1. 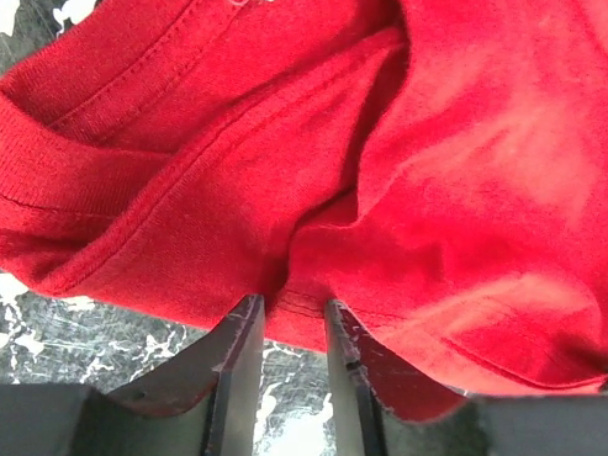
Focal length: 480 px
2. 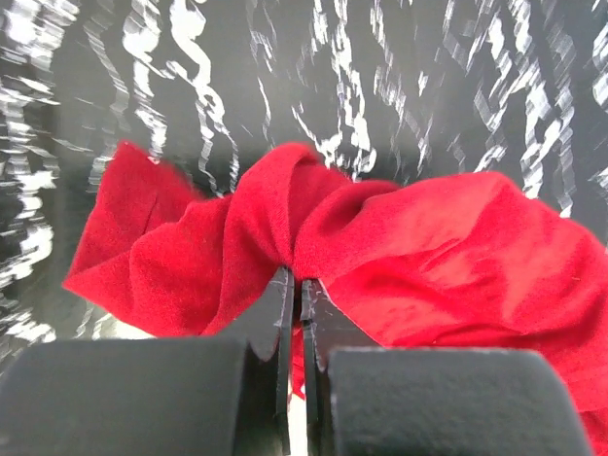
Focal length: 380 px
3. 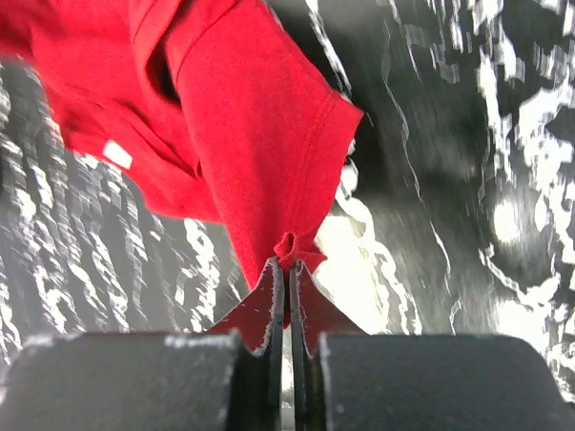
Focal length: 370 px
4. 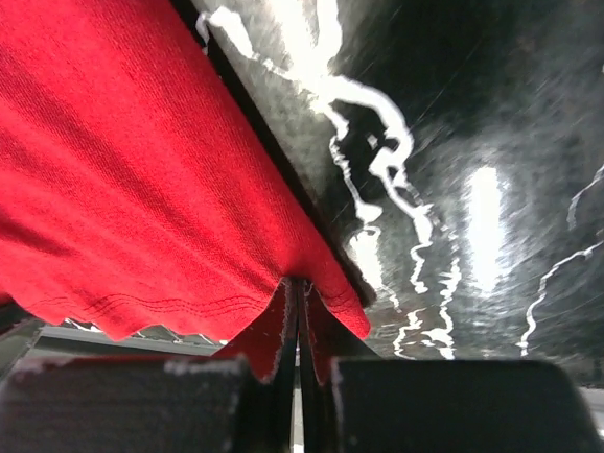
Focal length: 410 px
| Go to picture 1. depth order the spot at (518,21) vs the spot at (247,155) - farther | spot at (518,21) |
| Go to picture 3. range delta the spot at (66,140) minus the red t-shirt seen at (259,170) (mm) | 217 |
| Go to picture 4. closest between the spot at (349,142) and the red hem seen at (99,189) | spot at (349,142) |
